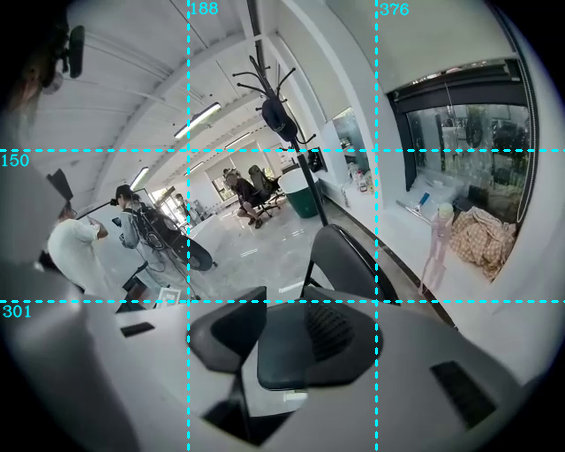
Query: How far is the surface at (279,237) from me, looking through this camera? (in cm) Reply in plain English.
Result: The surface at (279,237) lies at roughly 204 cm from the camera.
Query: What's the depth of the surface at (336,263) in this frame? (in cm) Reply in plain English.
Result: From the lens, the surface at (336,263) is about 33 cm away.
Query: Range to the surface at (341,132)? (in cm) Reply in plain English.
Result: Relative to the camera, the surface at (341,132) sits at a depth of 150 cm.
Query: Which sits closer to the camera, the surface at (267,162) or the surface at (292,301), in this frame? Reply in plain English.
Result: Weighing the surface at (267,162) against the surface at (292,301) for camera distance, the nearer is the surface at (292,301).
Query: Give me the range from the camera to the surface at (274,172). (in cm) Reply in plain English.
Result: Relative to the camera, the surface at (274,172) sits at a depth of 451 cm.
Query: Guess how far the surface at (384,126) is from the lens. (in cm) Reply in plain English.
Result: The depth of the surface at (384,126) is 57 cm.
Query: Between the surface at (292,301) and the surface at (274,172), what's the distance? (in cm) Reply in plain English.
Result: distance from the surface at (292,301) to the surface at (274,172) is roughly 447 cm
